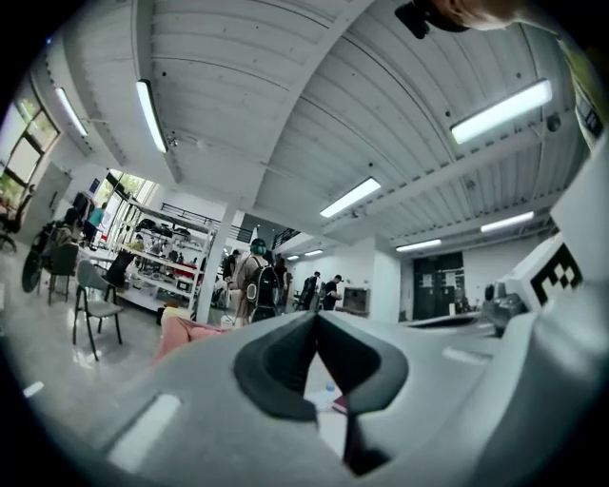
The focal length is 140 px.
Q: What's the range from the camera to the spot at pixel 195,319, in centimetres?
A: 214.8
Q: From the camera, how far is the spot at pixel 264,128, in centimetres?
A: 150.6
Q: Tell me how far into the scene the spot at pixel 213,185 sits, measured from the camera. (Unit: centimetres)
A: 271.2
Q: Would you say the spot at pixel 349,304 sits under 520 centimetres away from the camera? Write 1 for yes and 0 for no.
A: 1
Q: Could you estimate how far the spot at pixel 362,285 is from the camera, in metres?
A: 3.660
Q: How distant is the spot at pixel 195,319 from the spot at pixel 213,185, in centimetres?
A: 280.4
